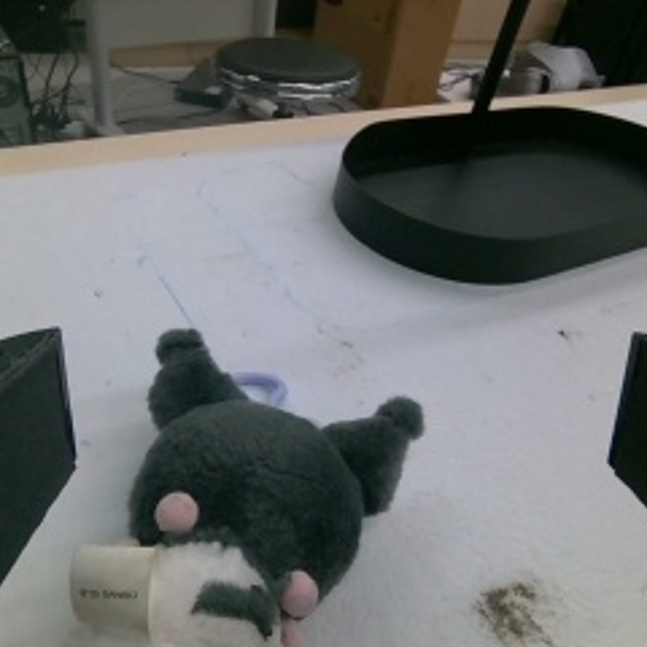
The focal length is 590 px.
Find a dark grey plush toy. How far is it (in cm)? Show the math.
Position in the image: (260, 486)
Edge pixels: (139, 474), (358, 543)
Apparent size = √((358 − 139)² + (543 − 474)²) = 230 px
True size ≈ 6.3 cm
Distance from the camera = focal length × true size / apparent size = 590 × 6.3 / 230 = 16.2 cm
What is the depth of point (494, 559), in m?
0.198
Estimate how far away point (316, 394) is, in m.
0.249
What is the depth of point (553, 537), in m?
0.207
